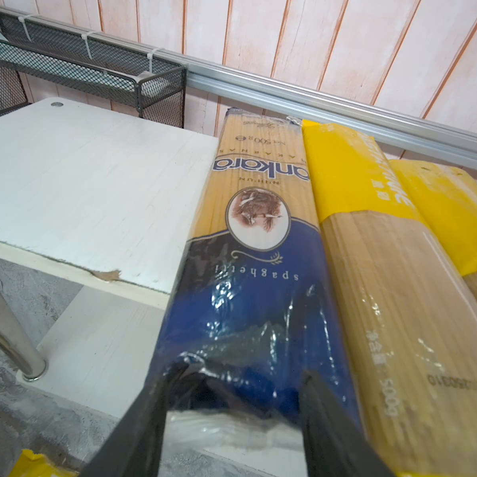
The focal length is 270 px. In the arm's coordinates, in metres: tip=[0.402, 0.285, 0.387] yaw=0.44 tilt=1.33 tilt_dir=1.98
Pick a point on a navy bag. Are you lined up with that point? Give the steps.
Navy bag: at (249, 265)
Spot straight below the gripper: (224, 388)
Offset right in the picture ≈ 0.012 m
Offset up in the picture ≈ 0.054 m
Picture right, in the arm's axes = (cos(yaw), sin(yaw)) = (cos(0.44), sin(0.44)) = (0.905, 0.426)
Picture up, in the arm's axes = (-sin(yaw), cos(yaw)) = (-0.426, 0.905)
Move = offset right × picture right + offset up × picture up = 0.012 × (0.905, 0.426) + 0.054 × (-0.426, 0.905) = (-0.012, 0.054) m
Target = tip + move = (0.402, 0.285) + (-0.012, 0.054) = (0.390, 0.339) m
Length of the move = √((-0.012)² + 0.054²) = 0.055 m
Lined up (within 0.02 m)? 0.055 ≥ 0.02, so no
